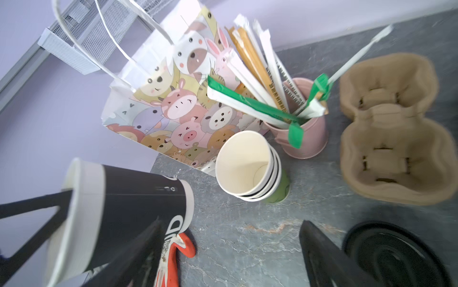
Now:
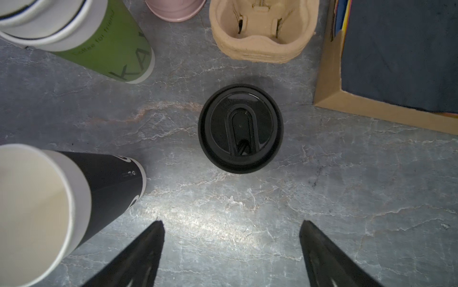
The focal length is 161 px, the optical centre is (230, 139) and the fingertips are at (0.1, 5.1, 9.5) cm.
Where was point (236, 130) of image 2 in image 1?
[387, 273]
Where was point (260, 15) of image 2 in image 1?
[384, 155]
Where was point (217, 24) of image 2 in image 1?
[350, 176]
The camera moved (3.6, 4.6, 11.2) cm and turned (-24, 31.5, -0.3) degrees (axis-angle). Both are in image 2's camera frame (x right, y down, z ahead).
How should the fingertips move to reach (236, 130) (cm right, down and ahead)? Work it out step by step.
Match in image 1: (387, 273)
Lens distortion: small, but non-square pixels can throw off triangulation
Depth ~ 15.9 cm
Right of the camera = (x - centre x) * depth / focal length = (236 - 230) * 15.9 / 161 = 0.6 cm
Down from the camera = (y - centre y) * depth / focal length = (130 - 139) * 15.9 / 161 = -0.9 cm
From the fingertips = (right, down, depth) - fingertips = (0.6, -0.9, 15.9) - (0.1, 5.1, 9.5) = (0.5, -6.0, 6.4) cm
Between the fingers? no
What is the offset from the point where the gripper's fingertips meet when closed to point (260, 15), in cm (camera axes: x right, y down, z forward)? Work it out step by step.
Match in image 1: (384, 155)
Lens distortion: small, but non-square pixels can throw off triangulation
Depth ~ 19.7 cm
Right of the camera ~ 3.7 cm
Down from the camera ~ -14.1 cm
From the fingertips = (right, down, depth) - fingertips = (3.7, -14.1, 19.7) - (0.1, 5.1, 9.5) = (3.6, -19.2, 10.2) cm
Between the fingers? no
